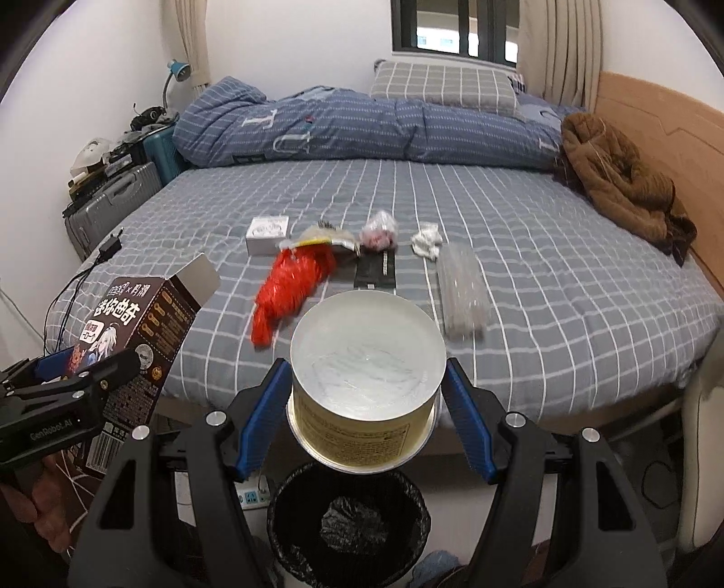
### Give a pixel on the black-lined trash bin, and its distance along the optical axis in mm.
(348, 524), 505 mm

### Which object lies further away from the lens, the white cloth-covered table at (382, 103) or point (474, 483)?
can't see any white cloth-covered table

### the depth at the checked bed at (565, 271)?
approx. 418 mm

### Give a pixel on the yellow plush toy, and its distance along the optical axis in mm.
yellow plush toy not found

